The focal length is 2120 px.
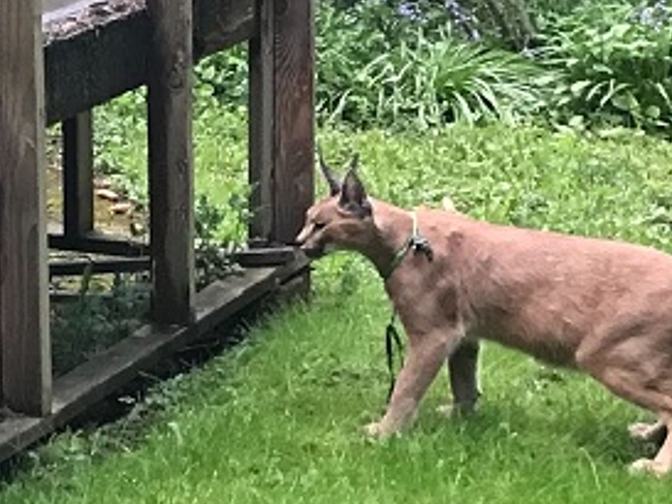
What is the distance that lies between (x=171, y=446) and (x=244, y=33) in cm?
202

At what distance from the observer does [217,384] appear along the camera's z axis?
23.1 ft

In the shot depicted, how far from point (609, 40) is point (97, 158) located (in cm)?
297

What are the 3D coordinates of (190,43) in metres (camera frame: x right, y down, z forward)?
(-0.48, -0.69, 7.03)

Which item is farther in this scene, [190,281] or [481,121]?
[481,121]

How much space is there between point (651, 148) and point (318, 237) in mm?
4351

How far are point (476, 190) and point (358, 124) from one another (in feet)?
6.43

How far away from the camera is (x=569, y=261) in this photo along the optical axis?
20.8ft

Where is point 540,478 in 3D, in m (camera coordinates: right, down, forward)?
(0.58, 0.64, 6.00)

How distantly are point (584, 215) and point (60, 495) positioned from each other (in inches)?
148

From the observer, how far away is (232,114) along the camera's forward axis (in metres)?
11.5

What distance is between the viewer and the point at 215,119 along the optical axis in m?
11.3

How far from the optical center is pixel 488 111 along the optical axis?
11.5 meters

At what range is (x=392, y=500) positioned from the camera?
19.1 ft

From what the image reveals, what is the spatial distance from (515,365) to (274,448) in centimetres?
128

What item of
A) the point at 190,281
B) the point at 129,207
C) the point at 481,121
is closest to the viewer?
the point at 190,281

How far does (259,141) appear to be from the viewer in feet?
26.3

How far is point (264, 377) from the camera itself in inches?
278

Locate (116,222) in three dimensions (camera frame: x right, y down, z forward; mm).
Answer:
(-969, -131, 9416)

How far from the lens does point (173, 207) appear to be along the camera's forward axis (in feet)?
23.2

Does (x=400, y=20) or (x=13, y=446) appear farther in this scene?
(x=400, y=20)

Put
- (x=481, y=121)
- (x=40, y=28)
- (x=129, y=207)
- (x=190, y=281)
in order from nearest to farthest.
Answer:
1. (x=40, y=28)
2. (x=190, y=281)
3. (x=129, y=207)
4. (x=481, y=121)
